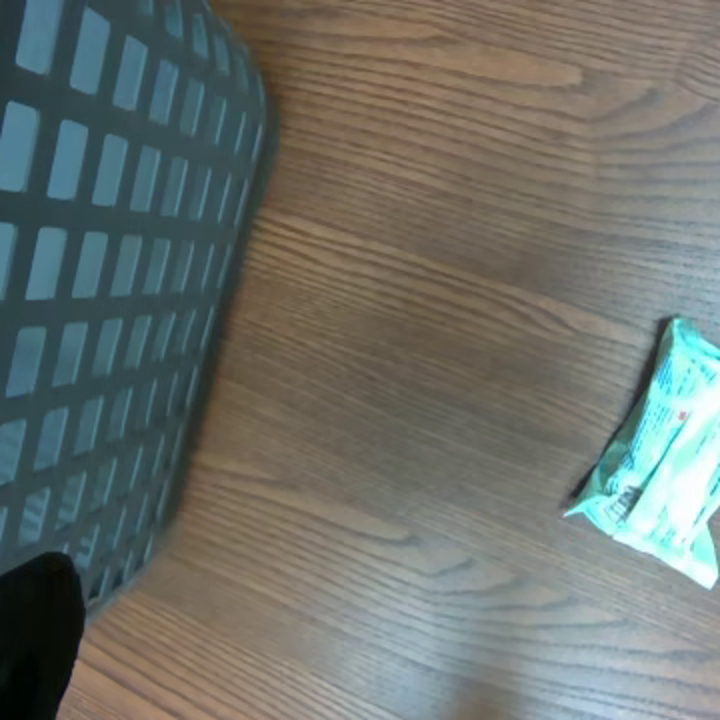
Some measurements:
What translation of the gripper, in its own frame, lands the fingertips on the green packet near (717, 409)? right 161 mm, then down 99 mm, then forward 224 mm
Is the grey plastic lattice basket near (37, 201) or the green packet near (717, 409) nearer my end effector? grey plastic lattice basket
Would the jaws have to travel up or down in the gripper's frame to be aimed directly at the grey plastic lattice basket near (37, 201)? up
